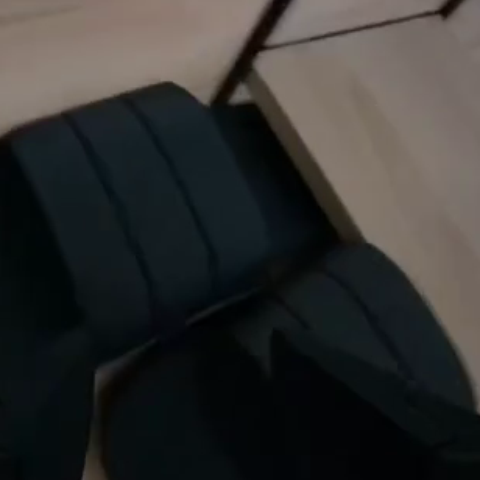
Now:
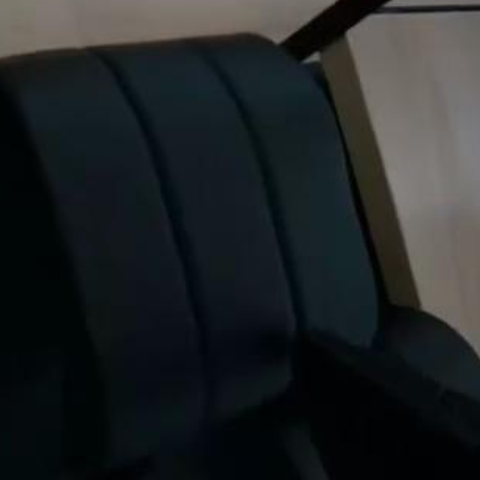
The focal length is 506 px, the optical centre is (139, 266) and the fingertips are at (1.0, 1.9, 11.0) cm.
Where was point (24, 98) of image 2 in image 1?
[19, 148]
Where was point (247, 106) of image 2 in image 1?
[160, 139]
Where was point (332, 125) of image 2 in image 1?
[229, 145]
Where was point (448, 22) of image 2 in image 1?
[367, 38]
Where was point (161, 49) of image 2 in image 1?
[100, 105]
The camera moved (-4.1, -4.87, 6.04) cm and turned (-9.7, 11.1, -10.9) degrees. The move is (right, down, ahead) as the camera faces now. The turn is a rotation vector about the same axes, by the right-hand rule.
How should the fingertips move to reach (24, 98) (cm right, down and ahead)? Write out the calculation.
In image 1: (19, 148)
Lens distortion: small
Without the rotation = (19, 148) rotated by (9.7, -11.1, 10.9) degrees = (-65, 8)
Shift in y = 8 - 98 = -90 px
Pixels from centre = 8 - 266 = -258 px
Depth = (focal length * move down - pixels from centre * move ahead) / shift = (506 * (-4.87) - (-258) * 6.04) / (-90) = (-2464.22 - (-1558.32)) / (-90) = -905.9 / (-90) = 10.1 cm
Right of the camera = (x - centre x) * depth / focal length = (24 - 139) * 10.1 / 506 = -2.3 cm
Down from the camera = (y - centre y) * depth / focal length = (98 - 266) * 10.1 / 506 = -3.4 cm
Offset = (right, down, depth) - fingertips = (-2.3, -3.4, 10.1) - (1.0, 1.9, 11.0) = (-3.3, -5.3, -0.9) cm
Between the fingers? no
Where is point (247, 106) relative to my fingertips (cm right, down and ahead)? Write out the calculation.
In image 1: (160, 139)
Lens distortion: small
Without the rotation = (160, 139) rotated by (9.7, -11.1, 10.9) degrees = (94, 39)
Shift in x = 94 - 247 = -153 px
Pixels from centre = 94 - 139 = -45 px
Depth = (focal length * move right - pixels from centre * move ahead) / shift = (506 * (-4.1) - (-45) * 6.04) / (-153) = (-2074.6 - (-271.8)) / (-153) = -1802.8 / (-153) = 11.8 cm
Right of the camera = (x - centre x) * depth / focal length = (247 - 139) * 11.8 / 506 = 2.5 cm
Down from the camera = (y - centre y) * depth / focal length = (106 - 266) * 11.8 / 506 = -3.7 cm
Offset = (right, down, depth) - fingertips = (2.5, -3.7, 11.8) - (1.0, 1.9, 11.0) = (1.5, -5.6, 0.8) cm
Between the fingers? no
